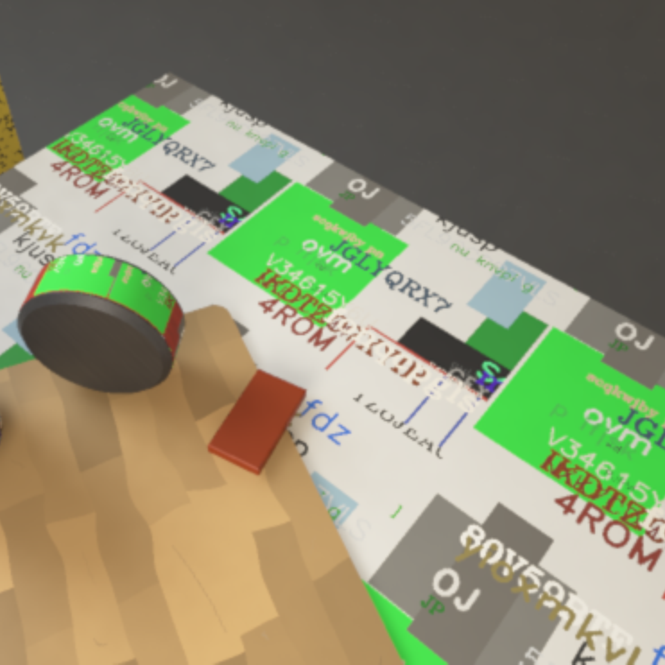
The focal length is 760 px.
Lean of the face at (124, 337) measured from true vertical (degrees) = 0
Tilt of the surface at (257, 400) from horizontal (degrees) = 0
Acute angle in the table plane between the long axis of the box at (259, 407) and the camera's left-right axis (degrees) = 65
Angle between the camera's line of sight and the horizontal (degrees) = 52
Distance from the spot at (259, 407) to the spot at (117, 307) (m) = 0.101
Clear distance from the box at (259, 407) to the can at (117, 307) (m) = 0.039
